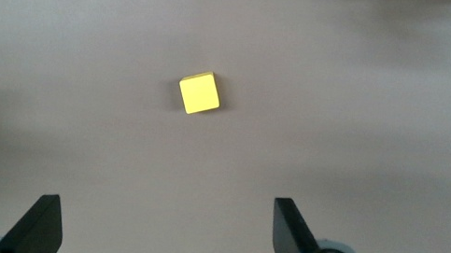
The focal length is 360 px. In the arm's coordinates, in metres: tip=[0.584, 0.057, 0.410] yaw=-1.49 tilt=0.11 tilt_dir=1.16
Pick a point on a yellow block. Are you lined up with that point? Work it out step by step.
Yellow block: at (199, 90)
Going straight down, the gripper lands at: (208, 99)
Gap right in the image ≈ -0.013 m
Gap up in the image ≈ 0.014 m
Image right, in the arm's axes = (cos(yaw), sin(yaw)) = (cos(-1.49), sin(-1.49)) = (0.081, -0.997)
Image up, in the arm's axes = (-sin(yaw), cos(yaw)) = (0.997, 0.081)
Move = gap right × image right + gap up × image up = -0.013 × (0.081, -0.997) + 0.014 × (0.997, 0.081) = (0.013, 0.014) m
Target = tip + move = (0.584, 0.057) + (0.013, 0.014) = (0.597, 0.071) m
Distance to move = √(0.013² + 0.014²) = 0.019 m
Lined up (within 0.02 m)? 0.019 < 0.02, so yes
